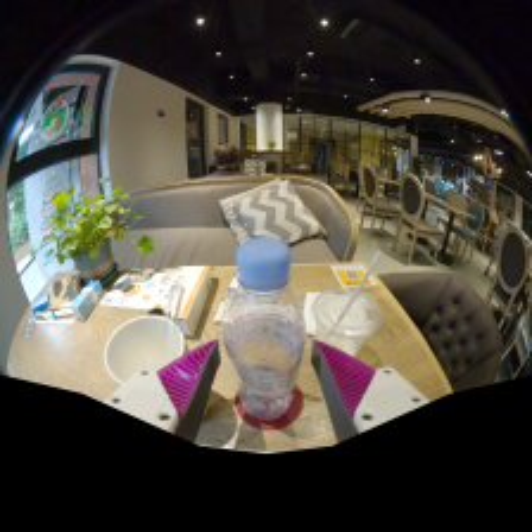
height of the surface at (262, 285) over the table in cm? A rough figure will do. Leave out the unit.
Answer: 21
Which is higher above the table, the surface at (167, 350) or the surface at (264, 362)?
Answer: surface at (264, 362)
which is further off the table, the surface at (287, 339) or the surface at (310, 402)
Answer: surface at (287, 339)
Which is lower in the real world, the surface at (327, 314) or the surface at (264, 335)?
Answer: surface at (327, 314)
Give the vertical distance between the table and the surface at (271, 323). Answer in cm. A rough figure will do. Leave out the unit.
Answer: 19
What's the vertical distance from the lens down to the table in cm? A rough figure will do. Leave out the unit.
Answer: 27
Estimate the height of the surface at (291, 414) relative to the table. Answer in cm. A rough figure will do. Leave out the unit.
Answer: 0
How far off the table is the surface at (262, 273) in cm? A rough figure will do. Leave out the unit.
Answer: 22
